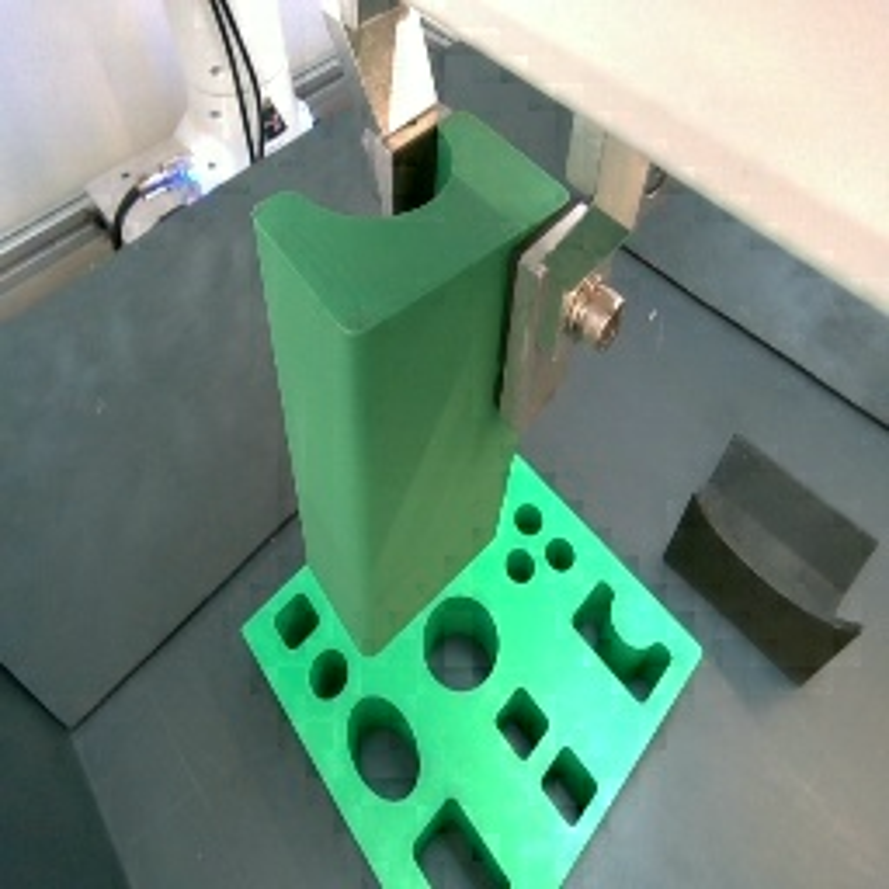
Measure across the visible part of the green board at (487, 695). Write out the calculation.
Actual size ≈ 24.3 cm
Opposite edges: (329, 784), (656, 601)
Size in pixels = √((656 − 329)² + (784 − 601)²) = 375 px
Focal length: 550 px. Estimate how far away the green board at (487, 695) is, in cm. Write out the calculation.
Depth = focal length × actual size ÷ size in pixels = 550 × 24.3 ÷ 375 = 35.6 cm
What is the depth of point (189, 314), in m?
0.62
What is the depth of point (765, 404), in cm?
54.1
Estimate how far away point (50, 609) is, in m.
0.45
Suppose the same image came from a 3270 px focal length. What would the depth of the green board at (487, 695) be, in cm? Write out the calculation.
Depth = focal length × actual size ÷ size in pixels = 3270 × 24.3 ÷ 375 = 211.9 cm
